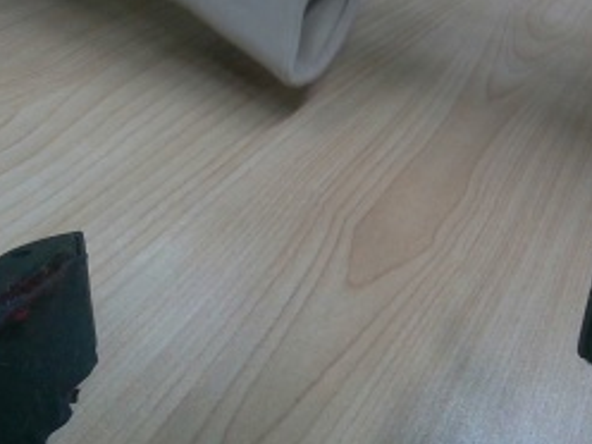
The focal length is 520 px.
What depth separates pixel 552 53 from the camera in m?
0.266

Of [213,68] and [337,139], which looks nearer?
[337,139]

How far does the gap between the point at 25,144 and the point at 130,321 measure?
8.0cm

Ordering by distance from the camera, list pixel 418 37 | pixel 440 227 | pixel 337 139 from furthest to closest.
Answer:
1. pixel 418 37
2. pixel 337 139
3. pixel 440 227

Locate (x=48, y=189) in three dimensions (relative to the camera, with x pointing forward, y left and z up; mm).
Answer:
(158, 76, 10)

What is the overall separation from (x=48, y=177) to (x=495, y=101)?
181mm

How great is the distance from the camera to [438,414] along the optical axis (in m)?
0.124

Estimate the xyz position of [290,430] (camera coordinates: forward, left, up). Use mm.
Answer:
(117, 1, -48)

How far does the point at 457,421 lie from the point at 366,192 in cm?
8.0

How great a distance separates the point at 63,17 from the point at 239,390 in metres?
0.191

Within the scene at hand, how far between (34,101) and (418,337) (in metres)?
0.156

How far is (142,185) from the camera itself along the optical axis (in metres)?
0.165

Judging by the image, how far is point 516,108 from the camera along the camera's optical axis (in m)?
0.226

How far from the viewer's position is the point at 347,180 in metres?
0.179

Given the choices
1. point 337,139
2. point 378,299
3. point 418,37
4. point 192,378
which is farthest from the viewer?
point 418,37

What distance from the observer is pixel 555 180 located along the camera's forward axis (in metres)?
0.195

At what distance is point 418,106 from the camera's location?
0.217 meters

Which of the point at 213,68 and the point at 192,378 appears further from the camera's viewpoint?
the point at 213,68

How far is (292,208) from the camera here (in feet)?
0.545

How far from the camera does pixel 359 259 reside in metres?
0.156

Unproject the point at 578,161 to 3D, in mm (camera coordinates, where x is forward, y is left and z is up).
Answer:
(206, -111, 24)

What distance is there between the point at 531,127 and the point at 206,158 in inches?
5.33

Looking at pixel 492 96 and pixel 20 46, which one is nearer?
pixel 20 46
